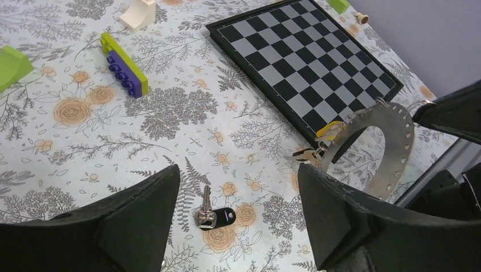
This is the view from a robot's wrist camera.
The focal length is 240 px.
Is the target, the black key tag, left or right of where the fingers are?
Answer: left
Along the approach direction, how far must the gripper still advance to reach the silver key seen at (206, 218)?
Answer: 32 millimetres
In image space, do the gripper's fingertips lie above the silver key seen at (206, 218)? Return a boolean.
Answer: true
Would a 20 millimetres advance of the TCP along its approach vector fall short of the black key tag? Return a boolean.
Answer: true
